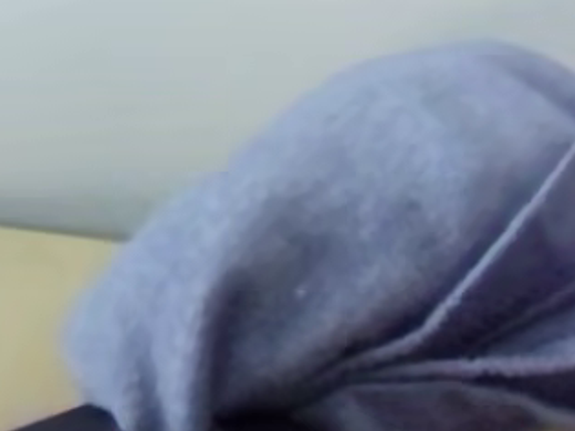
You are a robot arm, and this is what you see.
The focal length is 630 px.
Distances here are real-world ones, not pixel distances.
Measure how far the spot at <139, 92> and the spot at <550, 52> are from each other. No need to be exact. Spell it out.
Two hundred ninety-five millimetres
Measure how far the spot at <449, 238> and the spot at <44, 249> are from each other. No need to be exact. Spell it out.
Five hundred seventy-four millimetres
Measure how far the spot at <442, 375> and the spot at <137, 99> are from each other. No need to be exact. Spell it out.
Four hundred seventeen millimetres
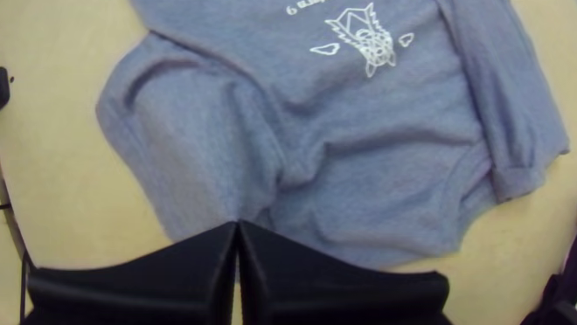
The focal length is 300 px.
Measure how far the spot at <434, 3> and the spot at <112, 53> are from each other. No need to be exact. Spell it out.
Two hundred seventy-nine millimetres
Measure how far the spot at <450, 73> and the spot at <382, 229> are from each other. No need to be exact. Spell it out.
One hundred thirty-five millimetres
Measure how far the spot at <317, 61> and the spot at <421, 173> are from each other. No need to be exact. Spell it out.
One hundred thirteen millimetres
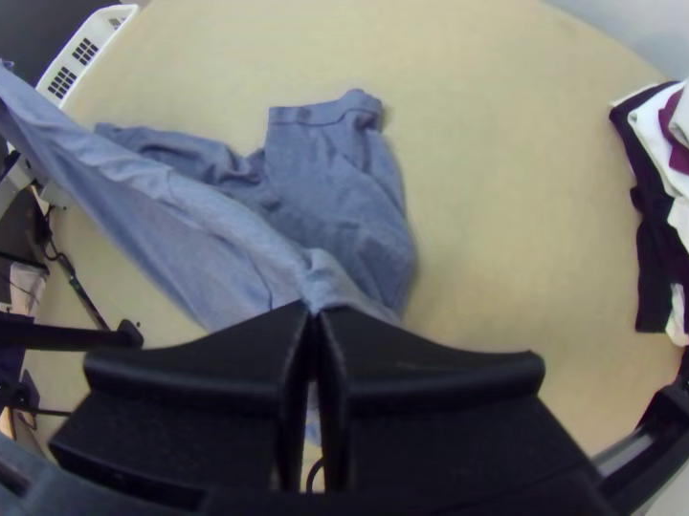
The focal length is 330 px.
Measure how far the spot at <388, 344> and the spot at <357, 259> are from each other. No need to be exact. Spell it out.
Two hundred thirty-one millimetres
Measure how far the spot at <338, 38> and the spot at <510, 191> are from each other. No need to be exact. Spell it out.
Two hundred ninety-nine millimetres
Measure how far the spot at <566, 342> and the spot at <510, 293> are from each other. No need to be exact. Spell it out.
Eighty-one millimetres
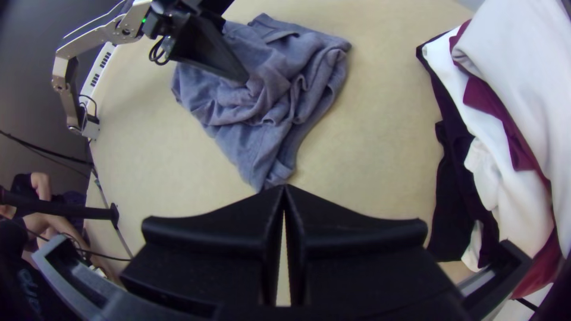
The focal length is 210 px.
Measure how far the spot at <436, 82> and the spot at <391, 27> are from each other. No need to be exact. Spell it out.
One hundred sixteen millimetres
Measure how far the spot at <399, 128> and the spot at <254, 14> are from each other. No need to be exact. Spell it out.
Three hundred thirteen millimetres
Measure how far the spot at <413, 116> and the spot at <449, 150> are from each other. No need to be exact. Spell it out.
Sixty millimetres
